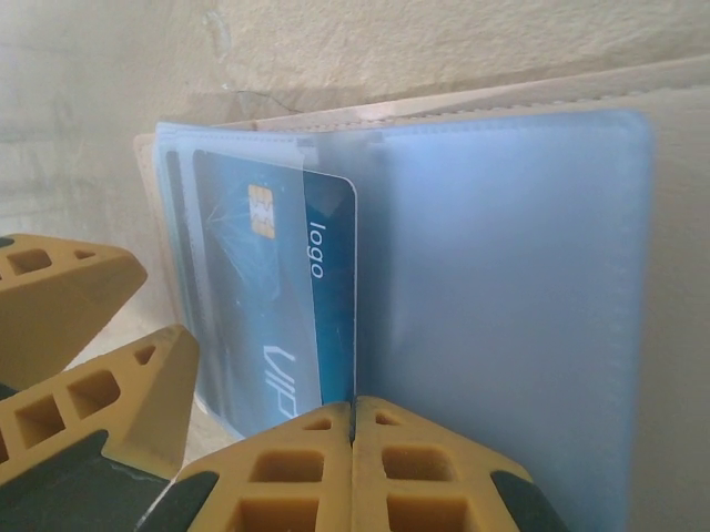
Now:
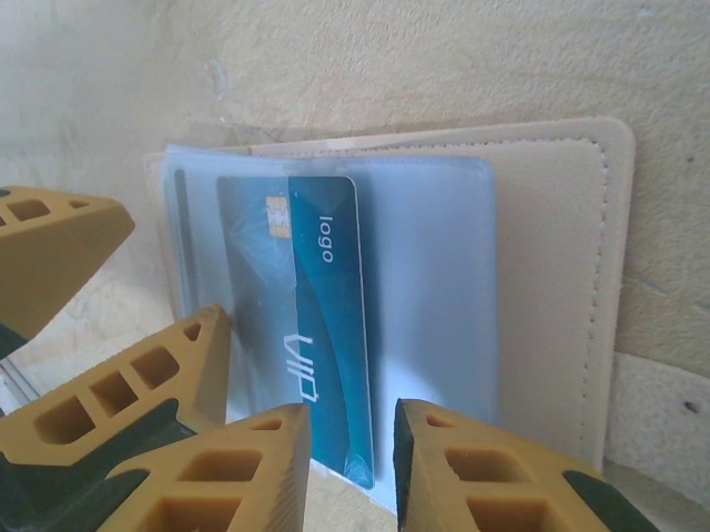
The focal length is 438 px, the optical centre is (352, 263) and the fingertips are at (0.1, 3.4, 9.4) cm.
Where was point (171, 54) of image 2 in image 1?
[165, 10]
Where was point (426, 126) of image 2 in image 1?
[496, 81]
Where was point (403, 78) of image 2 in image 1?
[464, 12]
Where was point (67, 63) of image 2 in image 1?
[57, 32]
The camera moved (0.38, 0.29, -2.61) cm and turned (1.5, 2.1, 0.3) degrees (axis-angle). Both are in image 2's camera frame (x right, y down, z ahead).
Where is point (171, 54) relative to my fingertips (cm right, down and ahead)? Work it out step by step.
Match in image 1: (165, 10)
Lens distortion: small
Corrected for the turn = (165, 10) rotated by (-1.5, -2.1, -0.3) degrees = (147, 22)
Parallax in y = 22 - 54 = -32 px
Pixels from centre = 22 - 263 = -241 px
Depth = (focal length × move down - pixels from centre × move ahead) / parallax = (438 × 0.29 - (-241) × (-2.61)) / (-32) = (127.02 - 629.01) / (-32) = -501.99 / (-32) = 15.7 cm
Right of the camera ≈ -6.6 cm
Down from the camera ≈ -7.6 cm
From the fingertips = (right, down, depth) - fingertips = (-6.6, -7.6, 15.7) - (0.1, 3.4, 9.4) = (-6.7, -11.0, 6.3) cm
If I closed now, would that point be between the fingertips? no
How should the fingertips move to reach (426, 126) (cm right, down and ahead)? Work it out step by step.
Match in image 1: (496, 81)
Lens distortion: small
Corrected for the turn = (496, 81) rotated by (-1.5, -2.1, -0.3) degrees = (476, 96)
Parallax in x = 476 - 426 = 50 px
Pixels from centre = 476 - 352 = 124 px
Depth = (focal length × move right - pixels from centre × move ahead) / parallax = (438 × 0.38 - 124 × (-2.61)) / 50 = (166.44 - (-323.64)) / 50 = 490.08 / 50 = 9.8 cm
Right of the camera = (x - centre x) × depth / focal length = (426 - 352) × 9.8 / 438 = 1.7 cm
Down from the camera = (y - centre y) × depth / focal length = (126 - 263) × 9.8 / 438 = -3.1 cm
From the fingertips = (right, down, depth) - fingertips = (1.7, -3.1, 9.8) - (0.1, 3.4, 9.4) = (1.6, -6.5, 0.4) cm
If I closed now, would that point be between the fingertips? no
